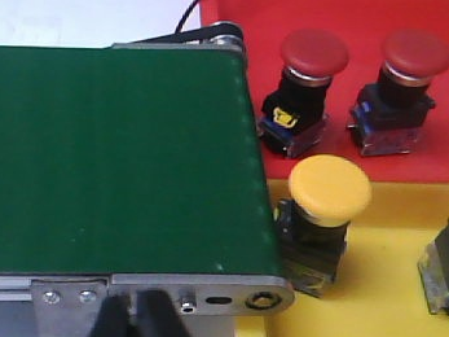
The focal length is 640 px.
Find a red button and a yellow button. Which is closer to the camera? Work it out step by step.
Red button: pixel (313, 53), depth ≈ 35.5 cm
Yellow button: pixel (331, 189), depth ≈ 29.5 cm
Depths: 29.5 < 35.5
Answer: yellow button
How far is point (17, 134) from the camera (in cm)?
32.2
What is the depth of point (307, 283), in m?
0.336
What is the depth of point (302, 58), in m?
0.353
